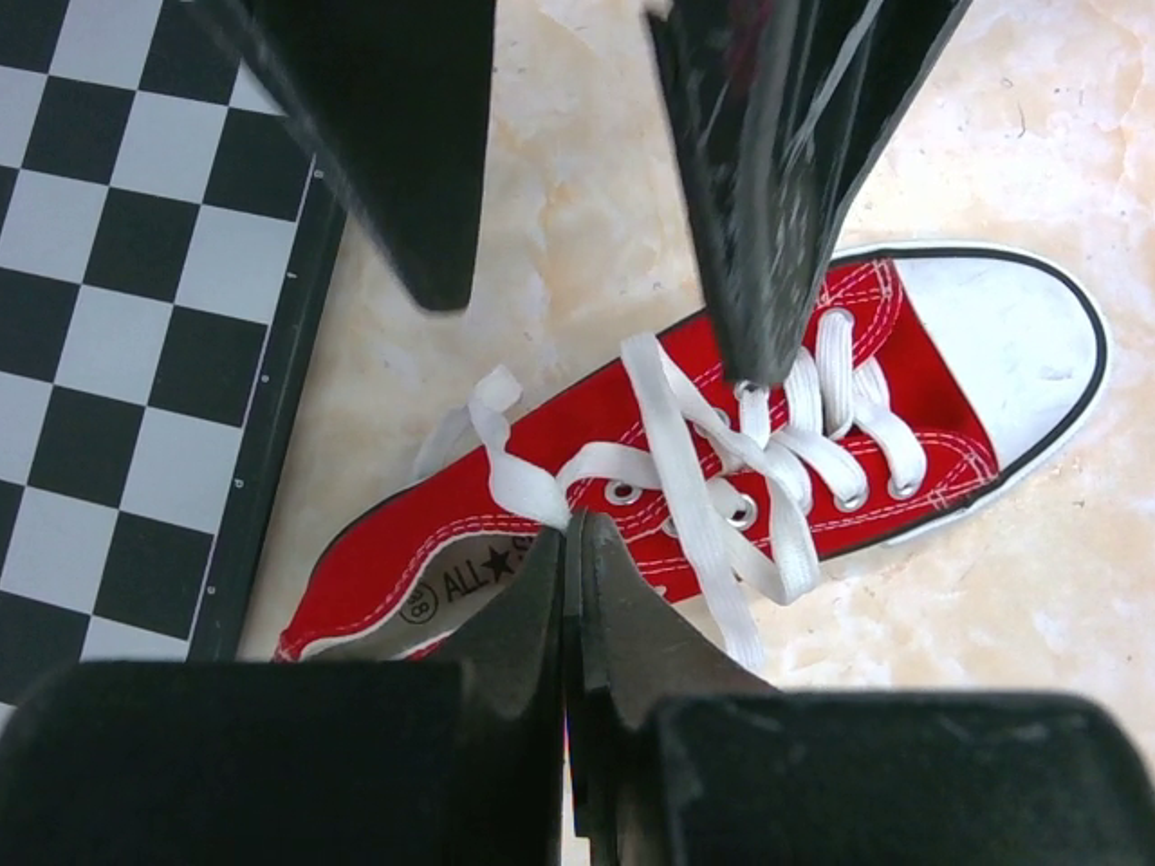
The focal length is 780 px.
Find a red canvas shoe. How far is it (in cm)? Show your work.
Location: (749, 479)
Endpoints: (283, 632), (1106, 359)
Apparent size = sqrt((1106 - 283)^2 + (632 - 359)^2) = 867 px
Physical size: about 23.5 cm
Depth = focal length * physical size / apparent size = 780 * 23.5 / 867 = 21.1 cm
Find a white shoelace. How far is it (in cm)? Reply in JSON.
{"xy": [834, 392], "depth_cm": 20.8}
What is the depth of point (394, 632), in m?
0.205
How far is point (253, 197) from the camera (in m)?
0.264
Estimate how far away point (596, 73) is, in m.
0.277
